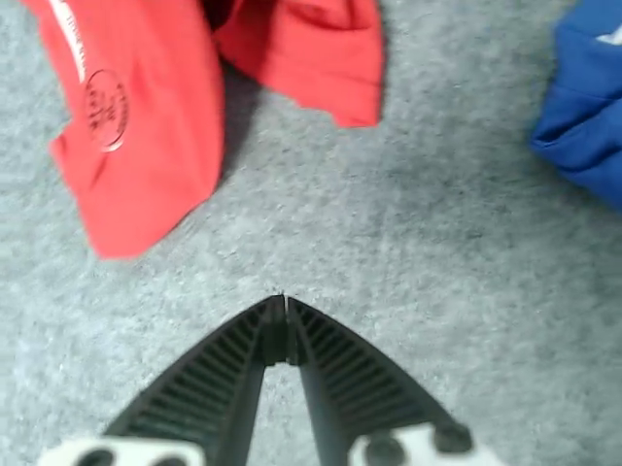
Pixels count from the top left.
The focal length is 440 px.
Give me the depth of the point at x=503, y=91. (in inches) Reply in plain English. -> The z-distance from the camera to the point at x=503, y=91 is 7.6 inches.
How much distance separates the camera from the point at x=157, y=27, in inches? Reply in plain English. -> The point at x=157, y=27 has a depth from the camera of 6.5 inches.
What's the camera depth reading for the point at x=507, y=422, in inches? Reply in plain English. -> The depth at the point at x=507, y=422 is 8.2 inches.
